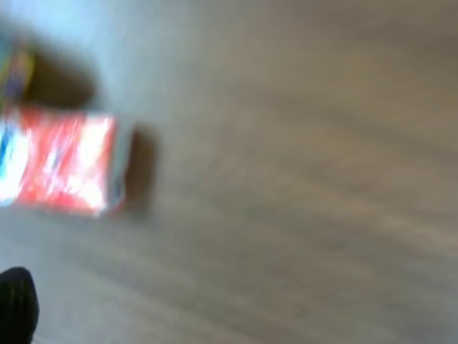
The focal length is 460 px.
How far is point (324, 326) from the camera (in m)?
0.25
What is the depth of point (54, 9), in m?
0.28
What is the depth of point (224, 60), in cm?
27.1
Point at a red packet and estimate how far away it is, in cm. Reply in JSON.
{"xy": [61, 150], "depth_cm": 24.2}
